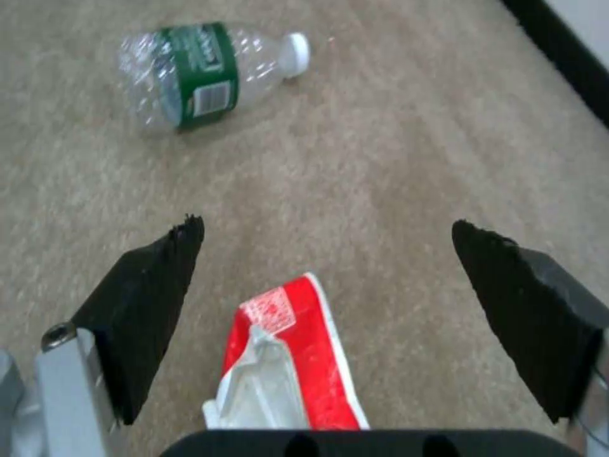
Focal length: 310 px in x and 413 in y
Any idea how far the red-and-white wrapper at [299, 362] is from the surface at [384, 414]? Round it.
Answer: 8 cm
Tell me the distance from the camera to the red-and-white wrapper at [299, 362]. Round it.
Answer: 21 cm
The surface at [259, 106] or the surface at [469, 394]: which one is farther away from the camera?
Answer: the surface at [259, 106]
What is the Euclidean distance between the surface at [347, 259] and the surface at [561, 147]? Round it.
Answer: 44 cm
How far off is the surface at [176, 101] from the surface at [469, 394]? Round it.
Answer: 32 cm
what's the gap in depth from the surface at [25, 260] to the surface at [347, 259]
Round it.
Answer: 8 cm
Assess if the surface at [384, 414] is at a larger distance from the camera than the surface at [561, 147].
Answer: no
